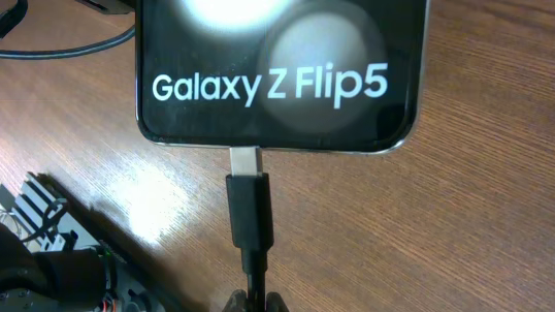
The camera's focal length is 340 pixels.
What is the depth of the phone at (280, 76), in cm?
8.1
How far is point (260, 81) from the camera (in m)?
0.077
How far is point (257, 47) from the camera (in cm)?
7.6
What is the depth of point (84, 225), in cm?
37.3
